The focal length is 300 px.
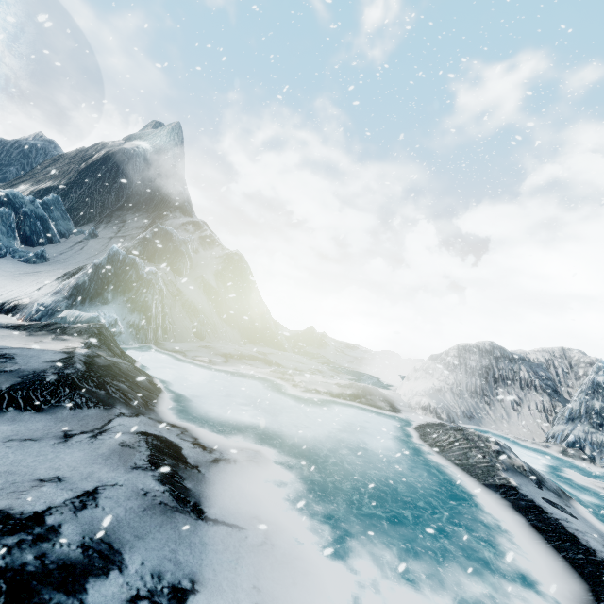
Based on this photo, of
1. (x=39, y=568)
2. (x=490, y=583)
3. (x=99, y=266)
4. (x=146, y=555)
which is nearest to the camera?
(x=39, y=568)

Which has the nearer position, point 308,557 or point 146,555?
point 146,555

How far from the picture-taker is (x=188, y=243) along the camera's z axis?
106ft

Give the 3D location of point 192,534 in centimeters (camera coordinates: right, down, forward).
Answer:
(-146, 311, 404)

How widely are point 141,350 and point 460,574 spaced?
58.4 ft

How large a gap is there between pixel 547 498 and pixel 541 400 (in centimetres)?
1352

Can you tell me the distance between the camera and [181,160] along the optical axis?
53375 millimetres

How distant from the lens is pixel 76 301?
18516mm

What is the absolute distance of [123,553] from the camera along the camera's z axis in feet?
11.0

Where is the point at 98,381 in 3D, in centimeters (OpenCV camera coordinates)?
(-521, 204, 774)

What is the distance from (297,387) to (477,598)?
38.8 ft

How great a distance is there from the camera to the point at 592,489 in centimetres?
1024

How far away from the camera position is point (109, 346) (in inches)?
498

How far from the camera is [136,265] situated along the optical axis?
75.5 feet

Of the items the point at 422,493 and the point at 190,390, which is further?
the point at 190,390

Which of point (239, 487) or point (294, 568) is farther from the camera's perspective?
point (239, 487)

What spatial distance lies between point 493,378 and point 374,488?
16.3 meters

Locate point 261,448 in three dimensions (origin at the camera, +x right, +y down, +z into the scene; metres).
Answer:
(-1.01, 3.68, 7.57)

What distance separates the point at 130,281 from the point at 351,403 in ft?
58.0

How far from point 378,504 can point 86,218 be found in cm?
4265

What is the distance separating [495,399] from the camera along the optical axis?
1864 cm

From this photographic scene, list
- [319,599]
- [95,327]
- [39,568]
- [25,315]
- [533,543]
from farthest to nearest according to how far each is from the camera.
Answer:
1. [25,315]
2. [95,327]
3. [533,543]
4. [319,599]
5. [39,568]

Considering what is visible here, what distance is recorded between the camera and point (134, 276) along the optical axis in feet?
73.6
